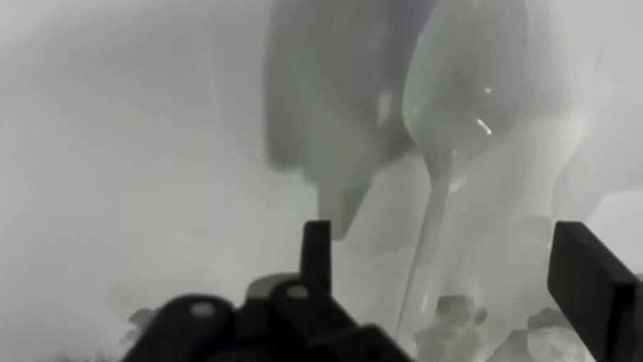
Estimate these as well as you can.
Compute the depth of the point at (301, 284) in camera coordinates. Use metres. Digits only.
0.125
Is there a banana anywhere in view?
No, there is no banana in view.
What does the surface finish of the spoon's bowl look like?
It looks smooth and glossy, with small bright highlights.
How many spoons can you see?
One spoon.
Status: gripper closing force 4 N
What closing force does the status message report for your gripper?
The reported closing force is 4 N.
